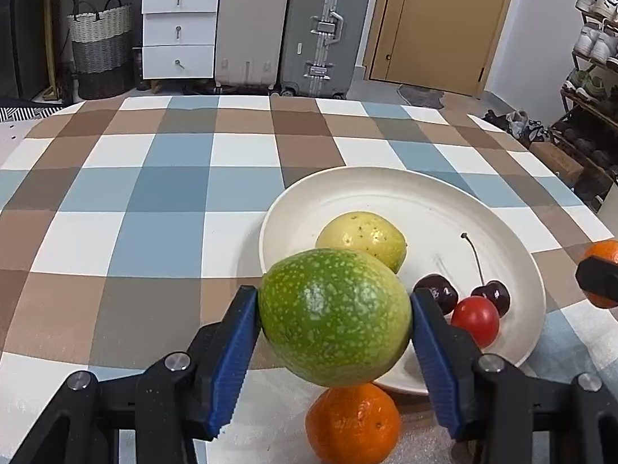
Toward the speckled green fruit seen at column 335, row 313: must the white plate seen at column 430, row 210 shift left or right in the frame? Left.
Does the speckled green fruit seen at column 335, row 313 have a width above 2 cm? Yes.
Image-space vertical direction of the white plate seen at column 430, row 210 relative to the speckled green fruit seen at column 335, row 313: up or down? Up.
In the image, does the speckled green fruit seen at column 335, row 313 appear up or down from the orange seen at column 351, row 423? Up.
